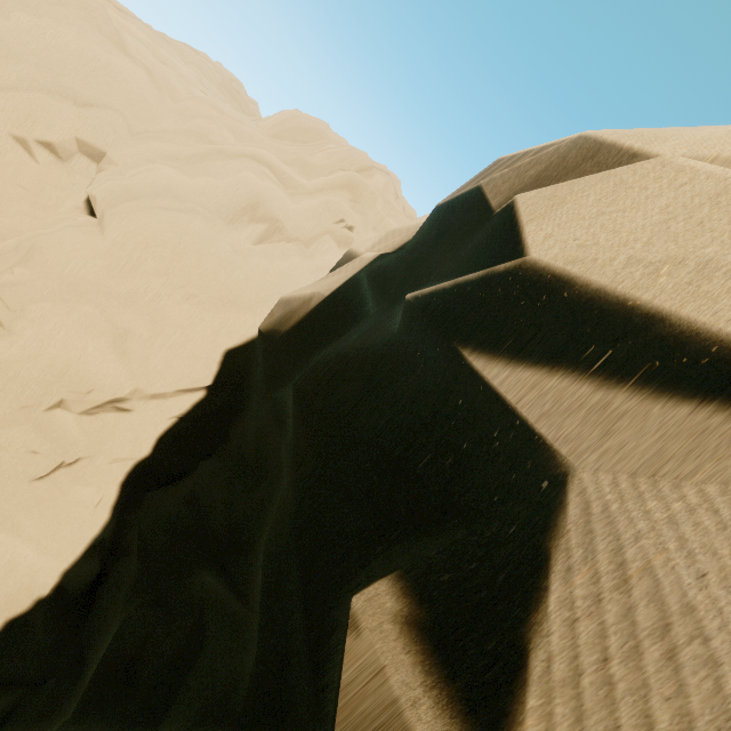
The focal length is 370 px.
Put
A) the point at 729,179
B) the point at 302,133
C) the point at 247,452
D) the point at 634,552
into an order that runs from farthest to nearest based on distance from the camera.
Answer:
the point at 302,133, the point at 247,452, the point at 729,179, the point at 634,552

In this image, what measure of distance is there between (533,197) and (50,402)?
30.3ft

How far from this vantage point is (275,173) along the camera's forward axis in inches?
420

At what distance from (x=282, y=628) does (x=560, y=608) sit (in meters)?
1.98

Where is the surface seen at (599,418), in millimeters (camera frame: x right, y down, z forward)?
(673, 153, 1054)

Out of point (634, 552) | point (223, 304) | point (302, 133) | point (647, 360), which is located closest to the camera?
point (634, 552)

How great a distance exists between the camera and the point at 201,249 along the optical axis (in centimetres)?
845

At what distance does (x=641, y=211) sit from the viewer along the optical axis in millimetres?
1255

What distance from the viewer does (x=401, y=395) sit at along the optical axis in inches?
74.5

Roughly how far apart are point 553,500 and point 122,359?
8.80 m

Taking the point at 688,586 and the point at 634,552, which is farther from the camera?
the point at 634,552

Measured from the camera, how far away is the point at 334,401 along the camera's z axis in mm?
2381

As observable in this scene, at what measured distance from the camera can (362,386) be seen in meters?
2.23

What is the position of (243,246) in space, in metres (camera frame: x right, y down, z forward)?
(-3.14, -3.08, 9.43)

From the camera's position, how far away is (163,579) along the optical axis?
546cm

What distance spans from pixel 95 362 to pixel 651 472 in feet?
30.0

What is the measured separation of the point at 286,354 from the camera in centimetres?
598

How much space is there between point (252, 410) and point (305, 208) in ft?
19.5

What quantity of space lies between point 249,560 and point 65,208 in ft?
34.0

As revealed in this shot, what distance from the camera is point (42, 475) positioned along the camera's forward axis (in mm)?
7695

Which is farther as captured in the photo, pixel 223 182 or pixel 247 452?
pixel 223 182

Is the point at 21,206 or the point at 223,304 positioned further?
the point at 21,206

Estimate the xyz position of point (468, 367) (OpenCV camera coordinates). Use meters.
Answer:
(0.42, 0.01, 1.50)
